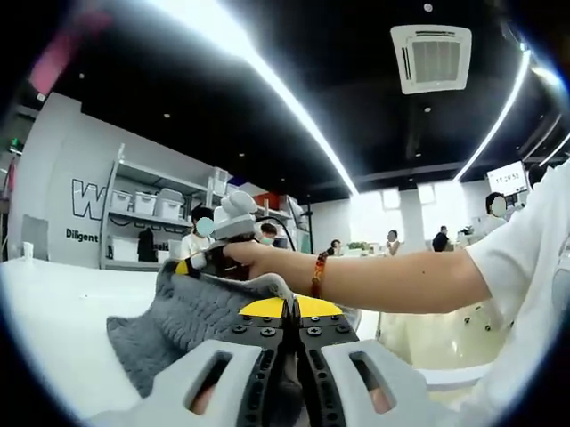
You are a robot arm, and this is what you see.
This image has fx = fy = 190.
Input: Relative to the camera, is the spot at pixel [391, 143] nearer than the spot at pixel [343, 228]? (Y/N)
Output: Y
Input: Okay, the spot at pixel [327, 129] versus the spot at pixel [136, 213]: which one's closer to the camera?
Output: the spot at pixel [136, 213]
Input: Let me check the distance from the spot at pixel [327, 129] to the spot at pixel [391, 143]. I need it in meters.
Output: 1.45 m
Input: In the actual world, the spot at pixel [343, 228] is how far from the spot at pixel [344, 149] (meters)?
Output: 2.74 m
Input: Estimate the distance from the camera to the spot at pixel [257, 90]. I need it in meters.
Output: 2.02 m
